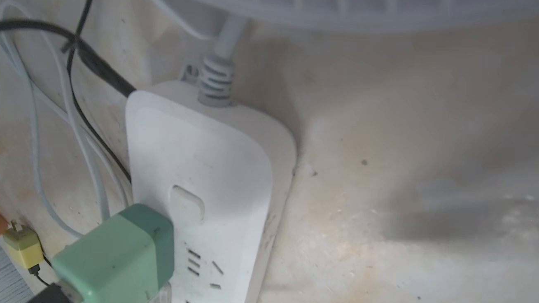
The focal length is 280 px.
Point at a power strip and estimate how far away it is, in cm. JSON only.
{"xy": [211, 158], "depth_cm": 10.1}
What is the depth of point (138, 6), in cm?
12.8
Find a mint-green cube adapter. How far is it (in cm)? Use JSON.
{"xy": [117, 263], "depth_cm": 11.2}
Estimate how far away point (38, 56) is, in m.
0.19
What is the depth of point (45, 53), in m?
0.18
